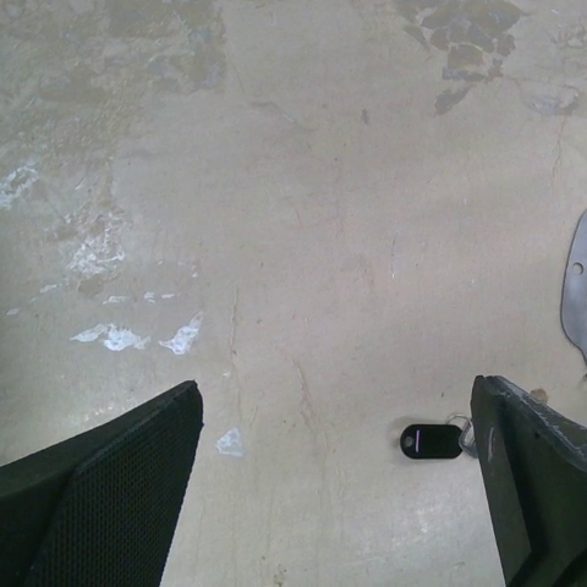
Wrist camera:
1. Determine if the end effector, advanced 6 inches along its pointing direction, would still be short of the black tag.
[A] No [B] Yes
[A]
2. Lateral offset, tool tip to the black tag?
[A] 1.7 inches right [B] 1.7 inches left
[A]
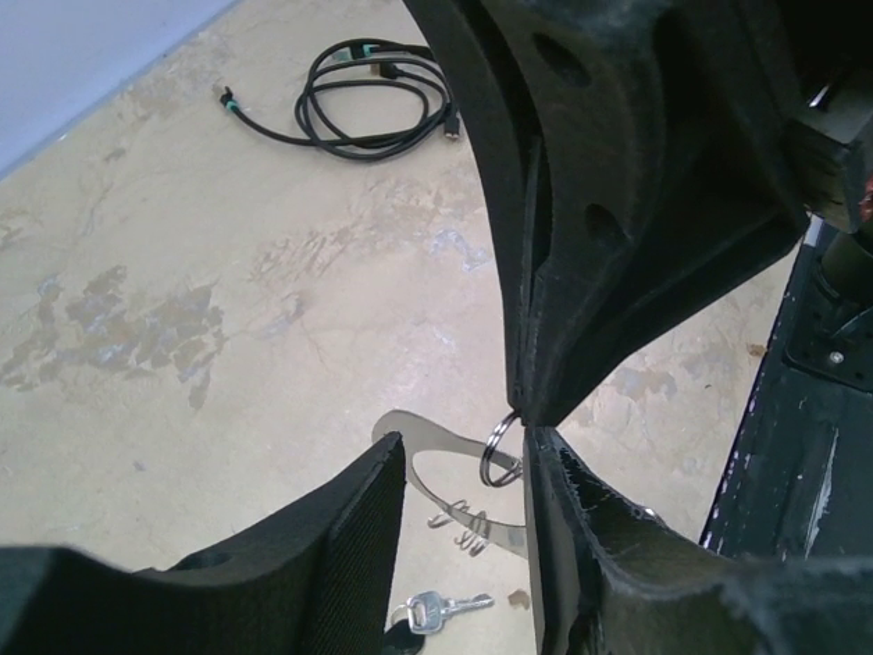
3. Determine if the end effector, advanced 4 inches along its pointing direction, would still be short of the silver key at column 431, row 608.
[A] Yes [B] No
[B]
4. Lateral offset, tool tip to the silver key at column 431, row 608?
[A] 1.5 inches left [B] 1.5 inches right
[A]
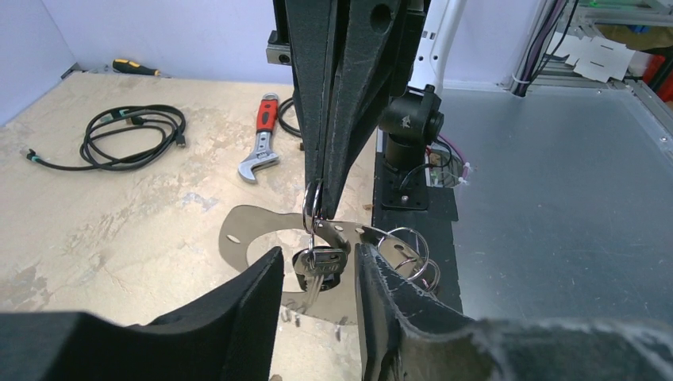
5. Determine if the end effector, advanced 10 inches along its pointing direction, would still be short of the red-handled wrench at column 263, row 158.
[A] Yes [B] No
[A]
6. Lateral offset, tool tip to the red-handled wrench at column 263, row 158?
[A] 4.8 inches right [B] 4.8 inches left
[B]
